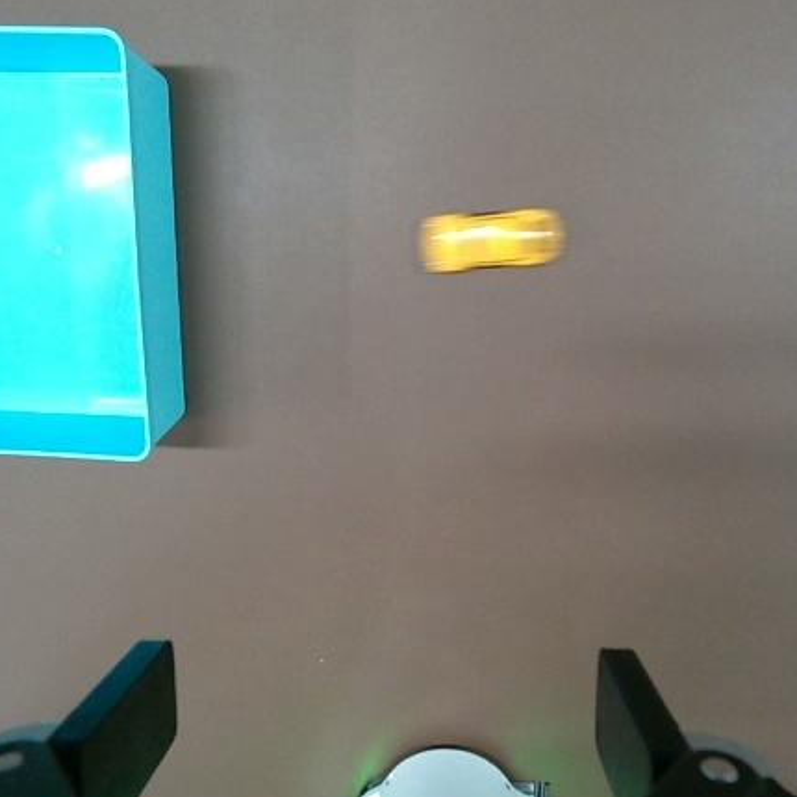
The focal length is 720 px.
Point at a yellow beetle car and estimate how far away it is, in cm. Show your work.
Pixel: (523, 238)
Edges: (422, 244), (564, 236)
Span in the image = √((564 - 422)² + (244 - 236)²) = 142 px
True span ≈ 12.4 cm
Distance from the camera = focal length × true span / span in the image = 720 × 12.4 / 142 = 62.9 cm
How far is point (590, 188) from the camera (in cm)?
61.1
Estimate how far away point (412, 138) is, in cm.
60.7
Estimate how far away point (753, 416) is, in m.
0.65
